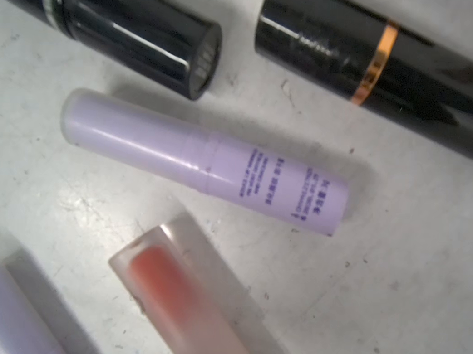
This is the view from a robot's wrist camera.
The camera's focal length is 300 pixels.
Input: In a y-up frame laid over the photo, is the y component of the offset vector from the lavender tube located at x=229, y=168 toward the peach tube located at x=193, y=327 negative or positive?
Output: negative
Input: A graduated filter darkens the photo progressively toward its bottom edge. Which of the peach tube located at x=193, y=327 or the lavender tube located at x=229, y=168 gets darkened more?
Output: the peach tube
